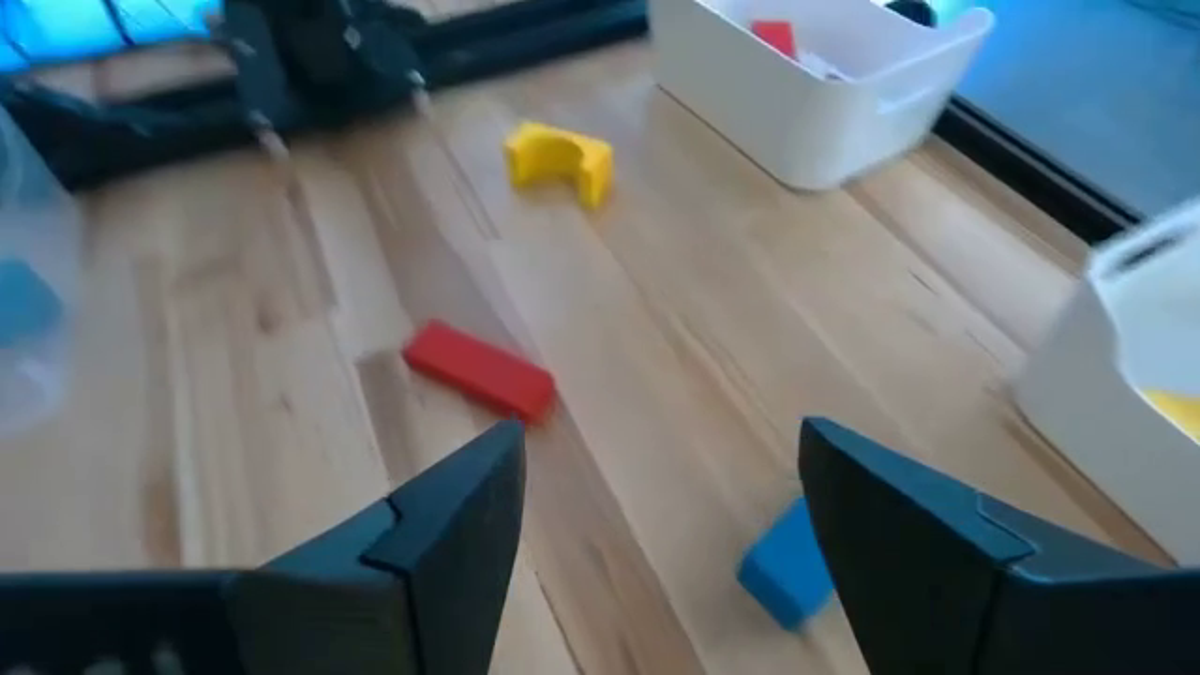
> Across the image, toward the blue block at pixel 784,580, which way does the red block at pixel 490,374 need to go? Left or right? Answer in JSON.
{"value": "right"}
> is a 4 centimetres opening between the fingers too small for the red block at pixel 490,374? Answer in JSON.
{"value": false}
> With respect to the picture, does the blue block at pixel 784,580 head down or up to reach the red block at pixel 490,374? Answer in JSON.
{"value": "up"}
